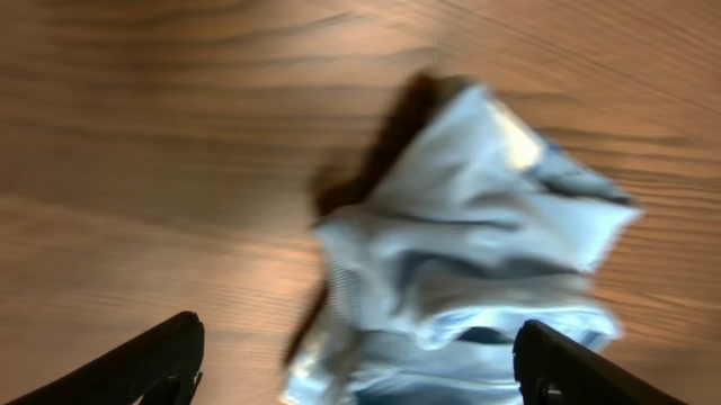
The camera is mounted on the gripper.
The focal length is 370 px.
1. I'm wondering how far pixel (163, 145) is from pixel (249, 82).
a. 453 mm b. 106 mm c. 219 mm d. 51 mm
d.
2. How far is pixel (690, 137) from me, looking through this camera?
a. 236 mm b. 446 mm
a.
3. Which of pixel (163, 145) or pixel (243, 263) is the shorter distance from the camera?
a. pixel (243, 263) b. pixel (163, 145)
b.
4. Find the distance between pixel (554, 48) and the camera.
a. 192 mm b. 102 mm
a.
